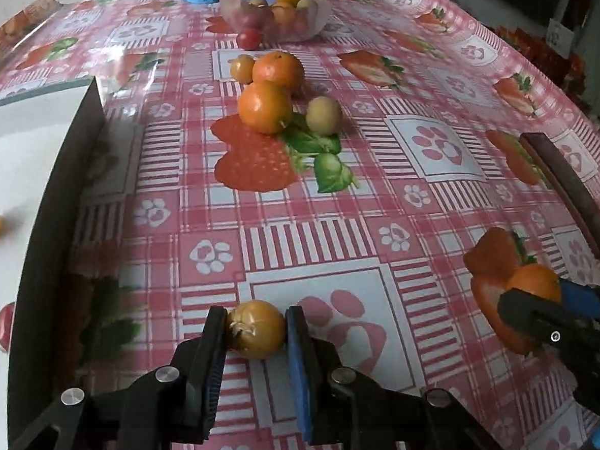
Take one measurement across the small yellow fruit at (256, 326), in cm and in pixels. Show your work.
Real size: about 2.3 cm
Opposite edges: (256, 299), (256, 359)
Size in the image = 359 - 299 = 60 px
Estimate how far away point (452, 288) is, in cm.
14.4
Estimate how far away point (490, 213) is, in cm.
17.6
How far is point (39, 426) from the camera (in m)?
0.05
